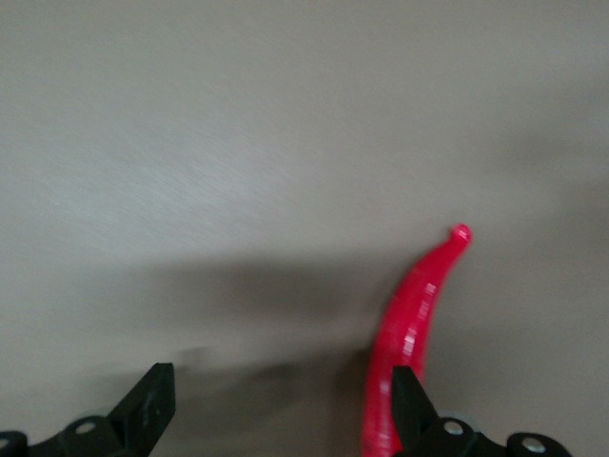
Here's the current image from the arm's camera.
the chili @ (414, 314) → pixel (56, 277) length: 0.17 m
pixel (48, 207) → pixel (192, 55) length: 0.10 m
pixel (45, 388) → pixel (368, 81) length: 0.21 m
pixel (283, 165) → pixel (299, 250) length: 0.04 m
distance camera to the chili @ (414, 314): 0.18 m
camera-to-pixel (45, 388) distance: 0.16 m
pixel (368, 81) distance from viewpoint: 0.20 m
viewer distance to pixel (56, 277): 0.16 m
